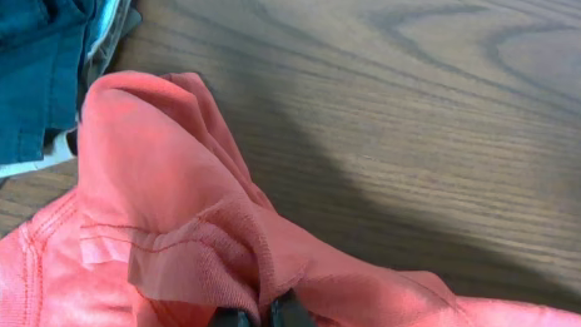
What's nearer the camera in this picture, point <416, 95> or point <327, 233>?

point <327, 233>

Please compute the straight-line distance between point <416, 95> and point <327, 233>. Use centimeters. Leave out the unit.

12.7

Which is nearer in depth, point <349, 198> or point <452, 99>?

point <349, 198>

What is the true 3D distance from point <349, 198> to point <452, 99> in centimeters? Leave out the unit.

11.9

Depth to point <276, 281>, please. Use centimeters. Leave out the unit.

9.0

